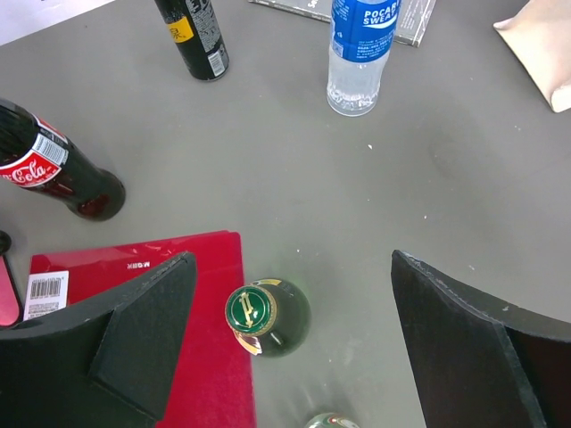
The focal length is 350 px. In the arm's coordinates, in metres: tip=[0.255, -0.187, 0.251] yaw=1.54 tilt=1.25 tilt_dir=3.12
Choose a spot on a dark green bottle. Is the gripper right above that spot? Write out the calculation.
Dark green bottle: pixel (268, 316)
Going straight down, the gripper lands at: (303, 313)
Gap right in the picture ≈ -0.015 m
Gap up in the picture ≈ -0.018 m
Picture right, in the arm's axes = (cos(yaw), sin(yaw)) = (cos(1.54), sin(1.54)) = (0.031, 1.000)
Picture up, in the arm's axes = (-sin(yaw), cos(yaw)) = (-1.000, 0.031)
Move = gap right · picture right + gap up · picture up = -0.015 · (0.031, 1.000) + (-0.018) · (-1.000, 0.031) = (0.018, -0.016) m
New position = tip + move = (0.255, -0.187) + (0.018, -0.016) = (0.273, -0.203) m
Distance to move = √(0.018² + (-0.016)²) = 0.024 m
Lined up (within 0.02 m)? 0.024 ≥ 0.02, so no
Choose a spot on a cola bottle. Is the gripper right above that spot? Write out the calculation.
Cola bottle: pixel (53, 174)
Going straight down, the gripper lands at: (303, 313)
Gap right in the picture ≈ -0.219 m
Gap up in the picture ≈ 0.109 m
Picture right, in the arm's axes = (cos(yaw), sin(yaw)) = (cos(1.54), sin(1.54)) = (0.031, 1.000)
Picture up, in the arm's axes = (-sin(yaw), cos(yaw)) = (-1.000, 0.031)
Move = gap right · picture right + gap up · picture up = -0.219 · (0.031, 1.000) + 0.109 · (-1.000, 0.031) = (-0.116, -0.216) m
New position = tip + move = (0.255, -0.187) + (-0.116, -0.216) = (0.139, -0.403) m
Distance to move = √((-0.116)² + (-0.216)²) = 0.245 m
Lined up (within 0.02 m)? 0.245 ≥ 0.02, so no
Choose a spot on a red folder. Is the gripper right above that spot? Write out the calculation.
Red folder: pixel (90, 262)
Going straight down, the gripper lands at: (303, 313)
Gap right in the picture ≈ -0.240 m
Gap up in the picture ≈ 0.056 m
Picture right, in the arm's axes = (cos(yaw), sin(yaw)) = (cos(1.54), sin(1.54)) = (0.031, 1.000)
Picture up, in the arm's axes = (-sin(yaw), cos(yaw)) = (-1.000, 0.031)
Move = gap right · picture right + gap up · picture up = -0.240 · (0.031, 1.000) + 0.056 · (-1.000, 0.031) = (-0.063, -0.238) m
New position = tip + move = (0.255, -0.187) + (-0.063, -0.238) = (0.192, -0.425) m
Distance to move = √((-0.063)² + (-0.238)²) = 0.246 m
Lined up (within 0.02 m)? 0.246 ≥ 0.02, so no
